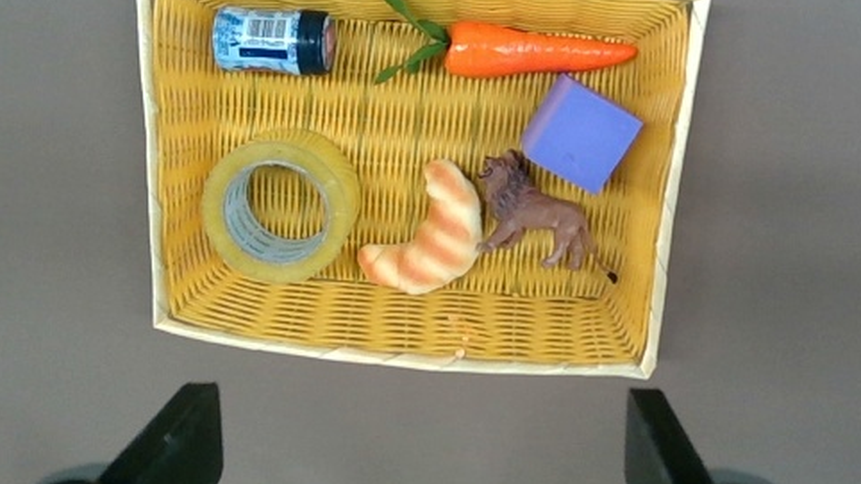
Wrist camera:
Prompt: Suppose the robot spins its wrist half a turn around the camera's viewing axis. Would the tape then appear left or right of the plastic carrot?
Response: right

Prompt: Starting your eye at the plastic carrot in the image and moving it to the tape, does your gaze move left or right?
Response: left

